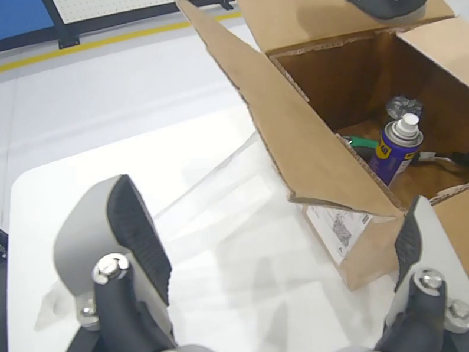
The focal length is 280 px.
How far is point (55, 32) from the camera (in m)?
1.813
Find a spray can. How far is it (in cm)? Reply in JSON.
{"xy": [398, 146], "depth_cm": 31.9}
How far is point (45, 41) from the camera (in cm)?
183.5
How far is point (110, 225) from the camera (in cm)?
8.1
